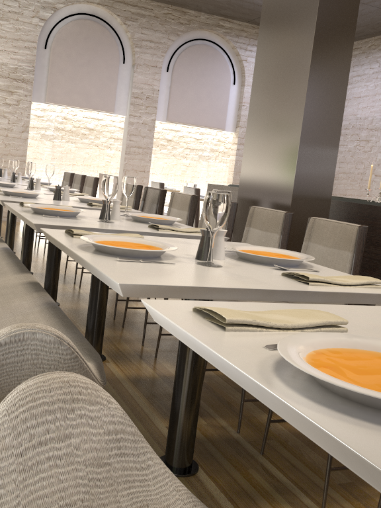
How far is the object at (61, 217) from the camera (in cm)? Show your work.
Edges: (43, 216), (76, 217)
True span ≈ 16.0 cm
Span in pixels = √((76 − 43)² + (217 − 216)²) = 33 px
Focal length ≈ 590 px
Depth = focal length × true span / span in pixels = 590 × 16.0 / 33 = 286.1 cm
